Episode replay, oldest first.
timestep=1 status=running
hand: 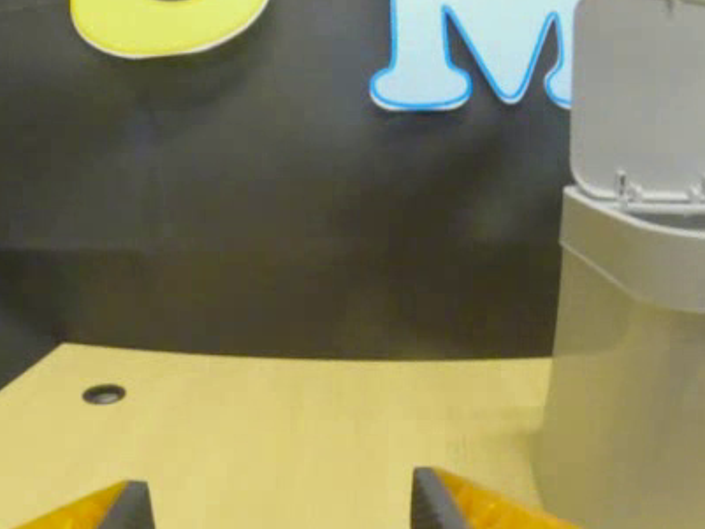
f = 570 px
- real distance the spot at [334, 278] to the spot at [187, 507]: 406 millimetres
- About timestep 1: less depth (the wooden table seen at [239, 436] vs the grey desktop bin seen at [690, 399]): The grey desktop bin
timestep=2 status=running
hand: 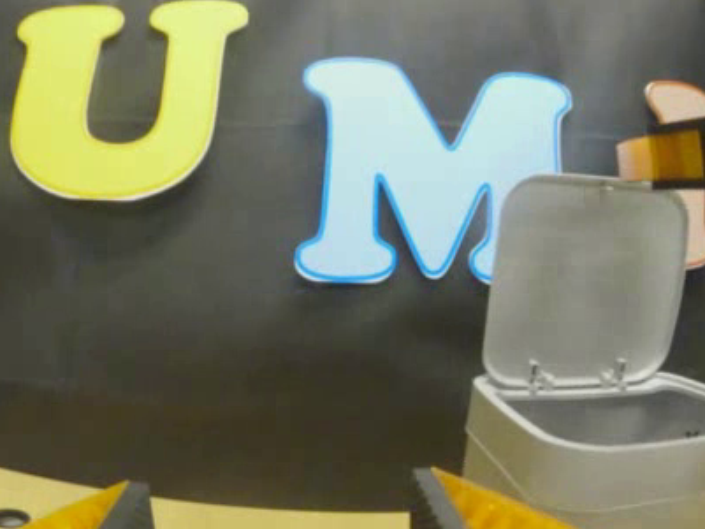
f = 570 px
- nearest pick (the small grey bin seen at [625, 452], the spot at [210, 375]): The small grey bin seen at [625, 452]
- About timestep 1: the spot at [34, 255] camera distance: 761 millimetres
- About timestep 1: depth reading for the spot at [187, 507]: 460 millimetres
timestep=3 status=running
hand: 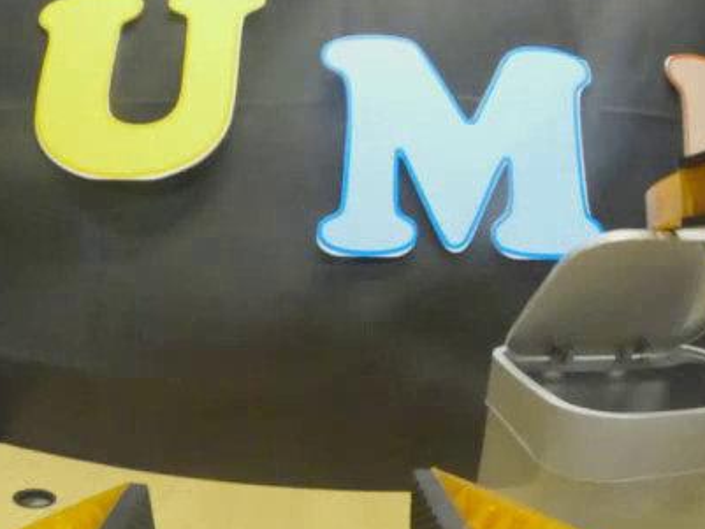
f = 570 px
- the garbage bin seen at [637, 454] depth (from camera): 296 millimetres
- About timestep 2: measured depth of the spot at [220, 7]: 723 millimetres
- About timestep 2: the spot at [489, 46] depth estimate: 764 millimetres
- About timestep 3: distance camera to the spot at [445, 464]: 758 millimetres
